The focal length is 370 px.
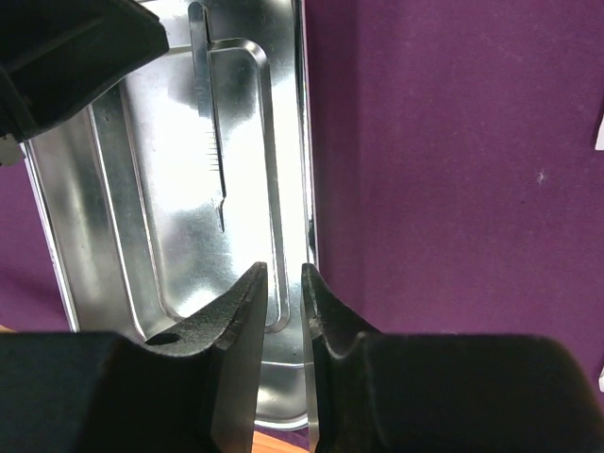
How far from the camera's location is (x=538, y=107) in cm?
16.3

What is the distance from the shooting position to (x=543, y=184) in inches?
6.75

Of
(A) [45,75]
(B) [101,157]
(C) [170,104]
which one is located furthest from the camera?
(B) [101,157]

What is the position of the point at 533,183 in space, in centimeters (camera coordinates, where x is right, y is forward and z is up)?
(11.1, 17.3, 1.9)

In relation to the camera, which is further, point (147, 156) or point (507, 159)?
point (147, 156)

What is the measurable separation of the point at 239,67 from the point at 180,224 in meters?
0.101

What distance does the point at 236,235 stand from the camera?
223mm

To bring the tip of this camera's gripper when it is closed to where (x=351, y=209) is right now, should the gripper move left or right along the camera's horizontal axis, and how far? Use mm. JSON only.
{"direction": "right", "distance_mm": 35}

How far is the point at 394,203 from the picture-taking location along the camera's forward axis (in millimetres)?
193

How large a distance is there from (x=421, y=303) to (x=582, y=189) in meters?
0.095

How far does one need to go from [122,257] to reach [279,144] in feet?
0.458

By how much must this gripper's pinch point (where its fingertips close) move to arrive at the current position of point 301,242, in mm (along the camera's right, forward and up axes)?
(8, 64, 9)

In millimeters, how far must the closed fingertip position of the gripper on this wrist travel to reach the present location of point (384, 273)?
79

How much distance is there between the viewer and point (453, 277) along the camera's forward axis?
19.7 cm

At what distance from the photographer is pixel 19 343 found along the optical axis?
0.108 feet

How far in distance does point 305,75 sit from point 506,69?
9.2 centimetres

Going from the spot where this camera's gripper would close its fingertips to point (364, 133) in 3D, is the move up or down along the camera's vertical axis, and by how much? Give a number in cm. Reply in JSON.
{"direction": "up", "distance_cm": 6.6}

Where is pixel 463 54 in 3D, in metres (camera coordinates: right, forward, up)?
(0.075, 0.165, 0.077)

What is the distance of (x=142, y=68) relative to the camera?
20.8cm

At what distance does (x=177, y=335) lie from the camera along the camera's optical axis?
0.076 m

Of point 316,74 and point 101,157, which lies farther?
point 101,157

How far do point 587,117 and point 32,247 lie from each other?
351 mm

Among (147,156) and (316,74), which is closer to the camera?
(316,74)

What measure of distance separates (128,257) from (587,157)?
0.267m

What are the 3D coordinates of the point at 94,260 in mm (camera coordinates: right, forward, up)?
(-131, 234, -24)

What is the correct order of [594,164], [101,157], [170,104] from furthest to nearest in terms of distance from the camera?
1. [101,157]
2. [170,104]
3. [594,164]

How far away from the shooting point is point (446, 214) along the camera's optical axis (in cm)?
18.8
